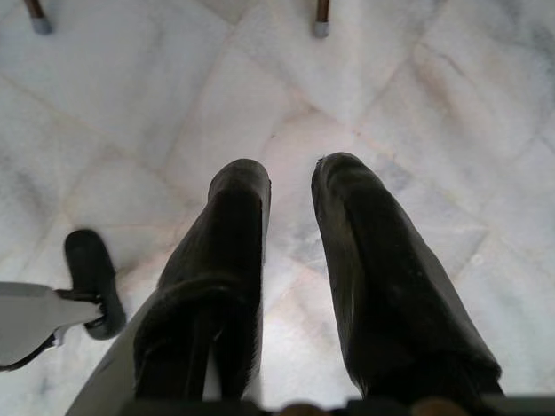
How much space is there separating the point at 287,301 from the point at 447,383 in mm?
604

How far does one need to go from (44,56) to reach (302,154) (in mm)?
476

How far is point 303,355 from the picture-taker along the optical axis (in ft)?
2.184

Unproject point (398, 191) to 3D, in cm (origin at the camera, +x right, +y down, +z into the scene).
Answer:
(22.4, -3.1, 66.2)

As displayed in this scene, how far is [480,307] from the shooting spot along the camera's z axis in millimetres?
691

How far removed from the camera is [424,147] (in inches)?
26.00

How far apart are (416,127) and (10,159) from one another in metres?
0.724

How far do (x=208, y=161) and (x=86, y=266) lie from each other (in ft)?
0.881

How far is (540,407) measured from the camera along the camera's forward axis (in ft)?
0.198

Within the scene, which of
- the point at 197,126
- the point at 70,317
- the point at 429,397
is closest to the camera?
the point at 429,397

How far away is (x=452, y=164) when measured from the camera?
66.7cm

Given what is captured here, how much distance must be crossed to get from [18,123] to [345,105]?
0.574 metres

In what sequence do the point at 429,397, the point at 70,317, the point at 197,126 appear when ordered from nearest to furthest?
1. the point at 429,397
2. the point at 70,317
3. the point at 197,126

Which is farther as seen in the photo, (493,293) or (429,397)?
(493,293)

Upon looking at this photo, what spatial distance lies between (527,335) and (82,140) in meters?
0.917

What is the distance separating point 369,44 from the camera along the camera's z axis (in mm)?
647

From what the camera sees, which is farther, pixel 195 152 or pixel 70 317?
pixel 195 152

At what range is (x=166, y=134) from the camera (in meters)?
0.626

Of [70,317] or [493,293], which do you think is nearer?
[70,317]

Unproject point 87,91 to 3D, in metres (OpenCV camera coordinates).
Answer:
(-0.330, -0.202, 0.617)

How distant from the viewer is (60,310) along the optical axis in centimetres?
47.6

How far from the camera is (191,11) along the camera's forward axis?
24.63 inches

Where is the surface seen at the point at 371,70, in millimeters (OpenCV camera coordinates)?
(172, -251, 648)
